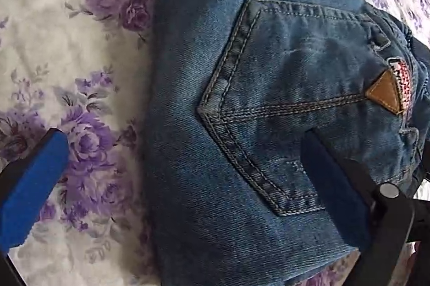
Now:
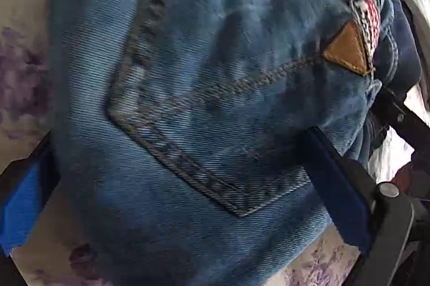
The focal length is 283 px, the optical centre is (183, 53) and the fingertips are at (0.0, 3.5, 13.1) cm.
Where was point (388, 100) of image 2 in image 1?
[429, 154]
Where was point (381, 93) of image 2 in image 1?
[424, 149]
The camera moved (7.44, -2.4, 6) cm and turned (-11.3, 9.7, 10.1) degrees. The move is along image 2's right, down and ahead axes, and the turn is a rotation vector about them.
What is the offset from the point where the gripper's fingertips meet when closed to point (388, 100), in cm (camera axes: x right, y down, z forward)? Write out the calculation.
Same point in image 1: (429, 154)
Lens distortion: too large to triangulate
Depth ≈ 15.3 cm
Right of the camera ≈ 13.9 cm
Down from the camera ≈ 3.2 cm
From the fingertips = (right, down, depth) - fingertips = (13.9, 3.2, 15.3) - (0.0, 3.5, 13.1) = (13.9, -0.3, 2.2) cm
Between the fingers? no
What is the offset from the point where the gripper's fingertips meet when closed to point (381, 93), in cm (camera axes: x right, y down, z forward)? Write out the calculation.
Same point in image 1: (424, 149)
Lens distortion: too large to triangulate
Depth ≈ 15.8 cm
Right of the camera ≈ 13.5 cm
Down from the camera ≈ 2.7 cm
From the fingertips = (right, down, depth) - fingertips = (13.5, 2.7, 15.8) - (0.0, 3.5, 13.1) = (13.5, -0.8, 2.7) cm
Between the fingers? no
